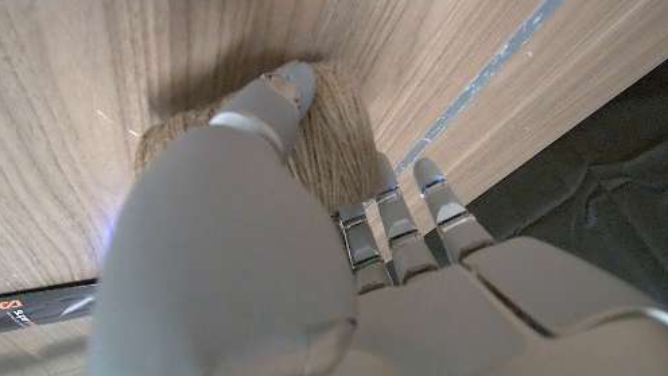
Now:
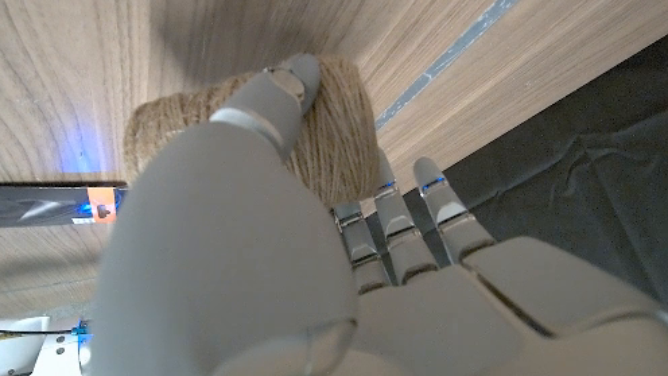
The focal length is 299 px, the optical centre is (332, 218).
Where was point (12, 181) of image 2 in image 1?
[55, 284]
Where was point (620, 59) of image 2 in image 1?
[616, 93]
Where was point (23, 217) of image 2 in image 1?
[64, 313]
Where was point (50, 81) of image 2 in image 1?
[89, 203]
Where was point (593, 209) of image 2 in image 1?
[619, 240]
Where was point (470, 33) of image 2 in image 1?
[460, 100]
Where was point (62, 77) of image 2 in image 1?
[99, 198]
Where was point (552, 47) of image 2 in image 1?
[544, 96]
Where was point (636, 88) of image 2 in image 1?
[638, 117]
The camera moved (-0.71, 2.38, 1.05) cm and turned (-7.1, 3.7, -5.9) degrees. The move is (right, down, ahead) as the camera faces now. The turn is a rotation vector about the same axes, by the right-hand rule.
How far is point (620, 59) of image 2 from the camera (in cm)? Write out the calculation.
In image 1: (616, 93)
Lens distortion: small, but non-square pixels can throw off triangulation
Depth by eye ≈ 36.3 cm
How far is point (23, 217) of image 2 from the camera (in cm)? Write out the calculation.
In image 1: (64, 313)
Lens distortion: small, but non-square pixels can throw off triangulation
Depth by eye ≈ 29.1 cm
